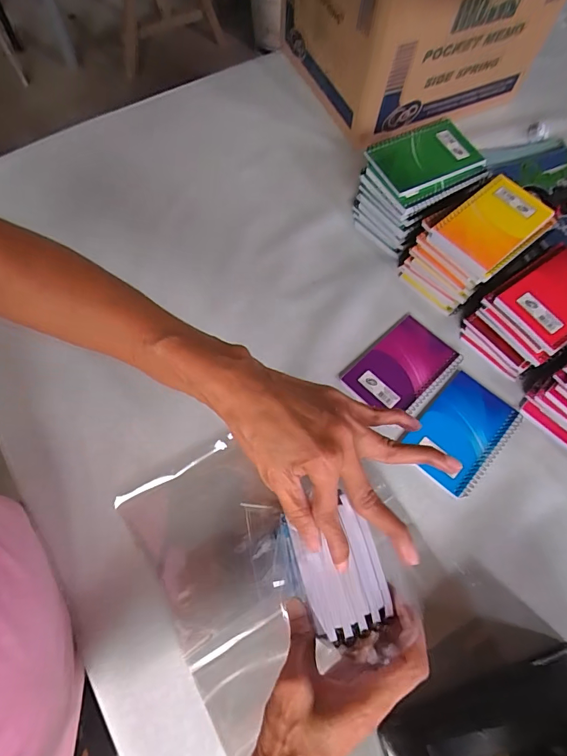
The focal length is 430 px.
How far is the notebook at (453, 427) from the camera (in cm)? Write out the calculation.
Endpoints: (489, 390), (426, 475)
Physical size ~ 12.1 cm
Apparent size = sqrt((489 - 426)**2 + (475 - 390)**2) = 106 px
Depth = focal length * physical size / apparent size = 430 * 12.1 / 106 = 49.1 cm
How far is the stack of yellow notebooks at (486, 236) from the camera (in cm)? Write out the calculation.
Endpoints: (413, 289), (525, 190)
Physical size ~ 18.9 cm
Apparent size = sqrt((525 - 413)**2 + (289 - 190)**2) = 149 px
Depth = focal length * physical size / apparent size = 430 * 18.9 / 149 = 54.5 cm
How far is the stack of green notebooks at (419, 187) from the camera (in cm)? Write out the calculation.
Endpoints: (356, 226), (460, 131)
Physical size ~ 18.9 cm
Apparent size = sqrt((460 - 356)**2 + (226 - 131)**2) = 141 px
Depth = focal length * physical size / apparent size = 430 * 18.9 / 141 = 57.6 cm
